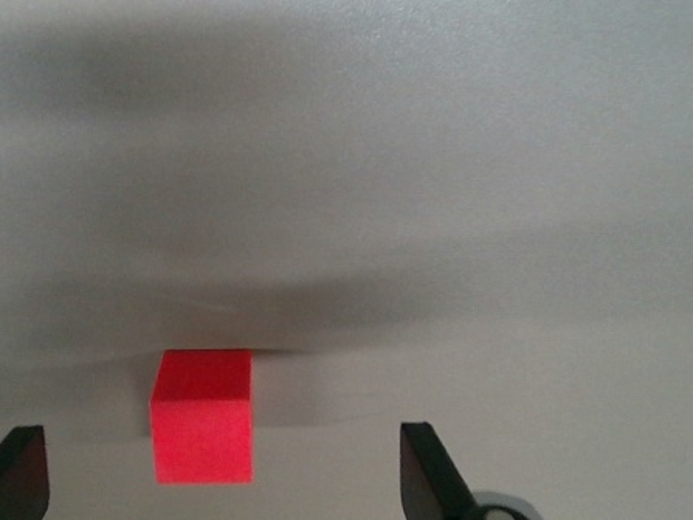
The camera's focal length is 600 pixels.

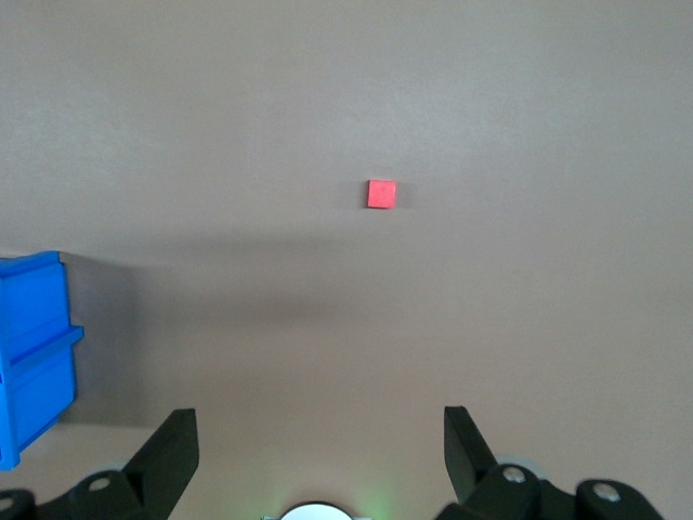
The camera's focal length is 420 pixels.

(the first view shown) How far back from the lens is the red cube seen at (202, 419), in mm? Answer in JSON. {"estimate_mm": 208}
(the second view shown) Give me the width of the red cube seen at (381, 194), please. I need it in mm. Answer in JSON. {"estimate_mm": 37}
